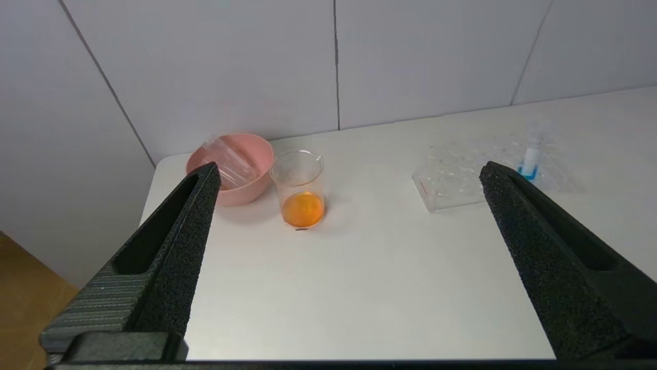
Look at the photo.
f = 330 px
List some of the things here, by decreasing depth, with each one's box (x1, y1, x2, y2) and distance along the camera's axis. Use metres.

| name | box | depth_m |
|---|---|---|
| clear plastic tube | [518, 118, 552, 180] | 0.676 |
| pink bowl | [186, 134, 274, 207] | 0.609 |
| glass beaker | [270, 150, 325, 230] | 0.548 |

